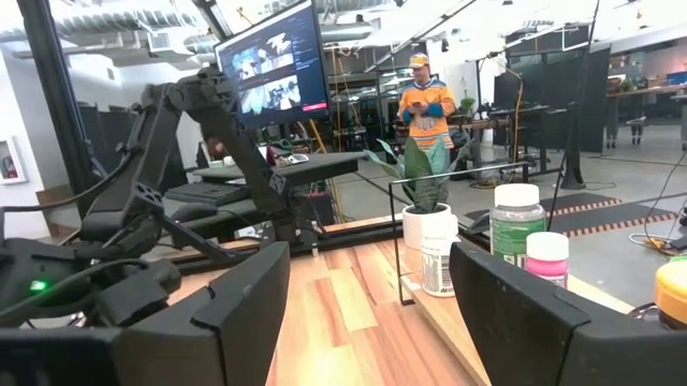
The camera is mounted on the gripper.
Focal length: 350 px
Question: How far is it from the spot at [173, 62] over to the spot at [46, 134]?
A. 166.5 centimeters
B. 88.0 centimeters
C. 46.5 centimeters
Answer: A

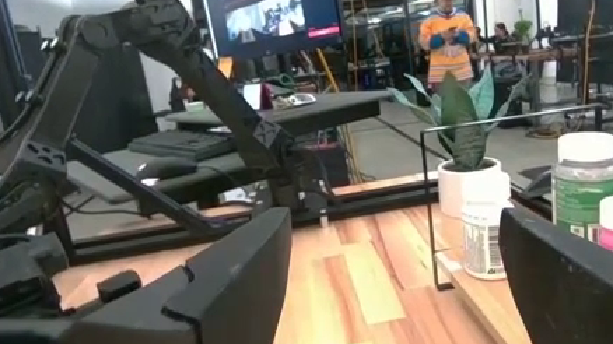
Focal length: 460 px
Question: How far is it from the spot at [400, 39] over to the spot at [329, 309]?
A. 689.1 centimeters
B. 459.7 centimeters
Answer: B

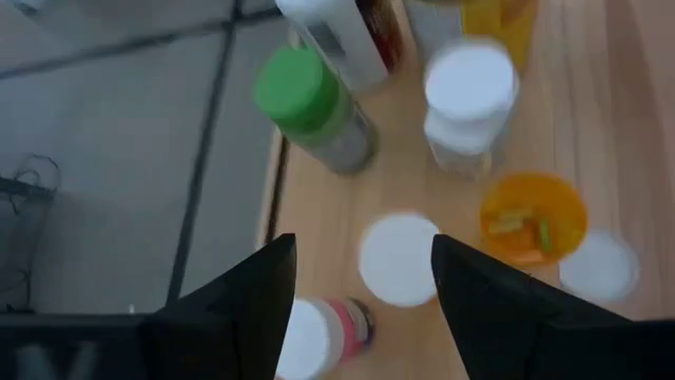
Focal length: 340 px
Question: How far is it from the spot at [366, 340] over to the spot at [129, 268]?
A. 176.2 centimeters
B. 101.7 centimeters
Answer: A

